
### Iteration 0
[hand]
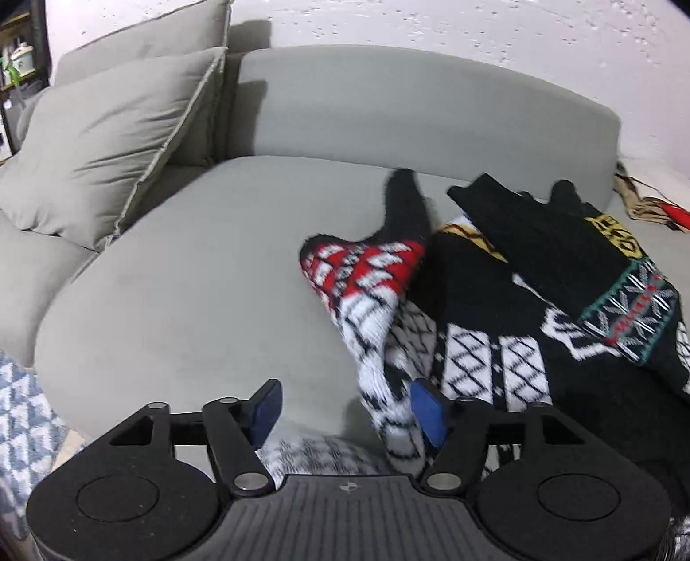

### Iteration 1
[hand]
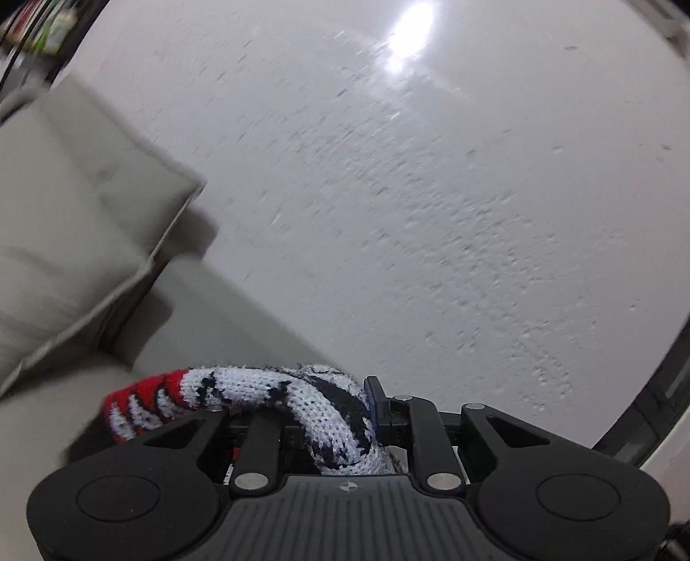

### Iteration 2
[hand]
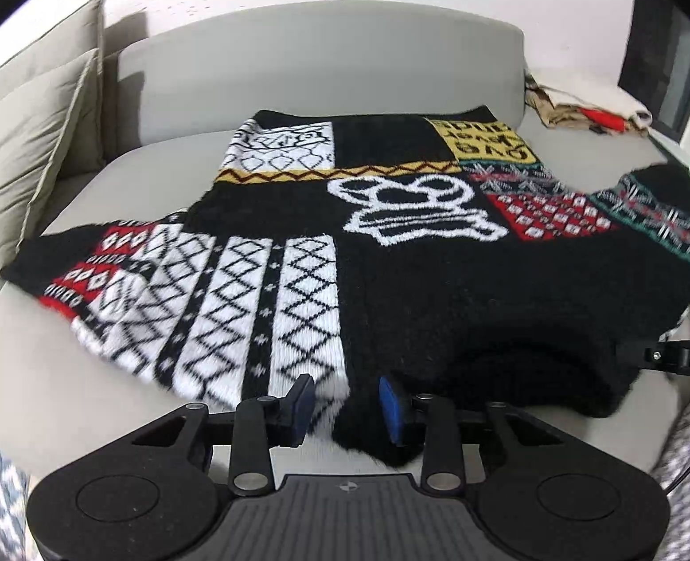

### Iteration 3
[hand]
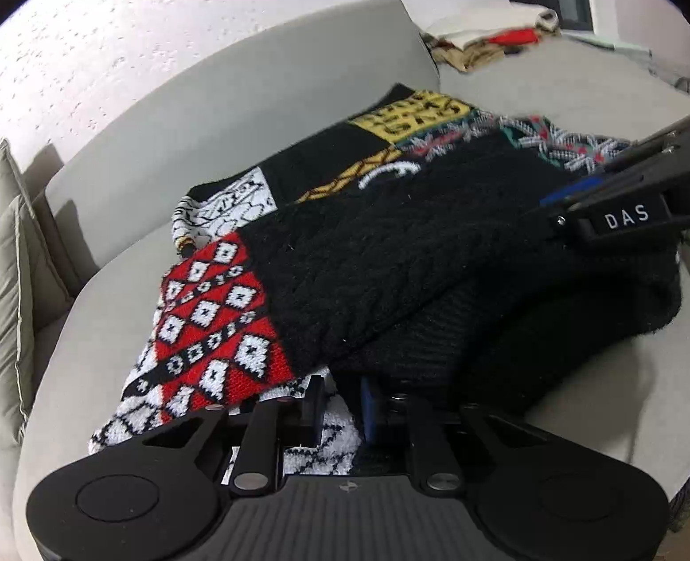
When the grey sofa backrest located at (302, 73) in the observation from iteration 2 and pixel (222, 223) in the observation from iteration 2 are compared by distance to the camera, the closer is pixel (222, 223) in the observation from iteration 2.
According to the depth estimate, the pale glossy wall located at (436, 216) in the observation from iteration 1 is 27.7 inches from the camera.
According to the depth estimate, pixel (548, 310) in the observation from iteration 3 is 5.2 inches from the camera.
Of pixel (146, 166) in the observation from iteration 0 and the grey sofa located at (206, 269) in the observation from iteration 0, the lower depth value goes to the grey sofa located at (206, 269) in the observation from iteration 0.
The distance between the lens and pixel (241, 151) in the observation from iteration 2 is 16.3 inches.
